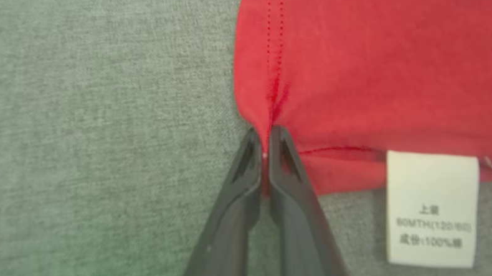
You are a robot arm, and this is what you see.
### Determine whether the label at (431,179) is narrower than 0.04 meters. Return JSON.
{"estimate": true}

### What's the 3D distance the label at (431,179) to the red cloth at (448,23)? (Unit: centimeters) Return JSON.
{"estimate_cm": 5.8}

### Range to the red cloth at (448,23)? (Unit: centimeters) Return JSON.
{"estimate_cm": 10.6}

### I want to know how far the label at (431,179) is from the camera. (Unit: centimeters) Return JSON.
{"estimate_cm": 8.9}

